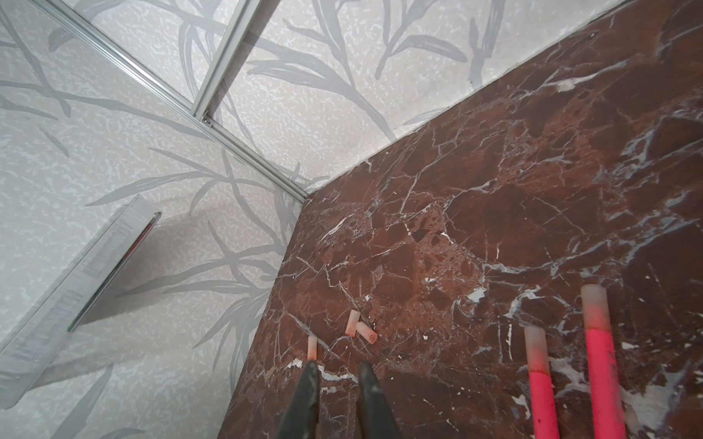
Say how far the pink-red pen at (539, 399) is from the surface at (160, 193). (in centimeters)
78.6 centimeters
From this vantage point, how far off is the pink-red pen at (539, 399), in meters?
0.220 meters from the camera.
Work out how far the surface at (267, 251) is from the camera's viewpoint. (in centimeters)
79.7 centimeters from the camera.
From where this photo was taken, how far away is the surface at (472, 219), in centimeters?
36.8 centimeters from the camera.
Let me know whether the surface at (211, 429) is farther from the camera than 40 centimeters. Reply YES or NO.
YES
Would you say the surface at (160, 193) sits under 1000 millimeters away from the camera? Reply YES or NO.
YES
